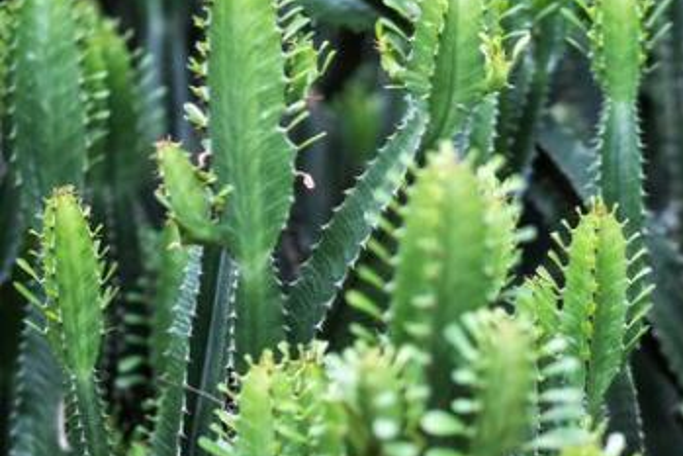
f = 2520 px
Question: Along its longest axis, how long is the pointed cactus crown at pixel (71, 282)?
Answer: around 0.10 meters

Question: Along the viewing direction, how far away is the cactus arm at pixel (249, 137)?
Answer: around 1.39 meters

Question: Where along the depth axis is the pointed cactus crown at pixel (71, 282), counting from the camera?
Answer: around 1.39 meters

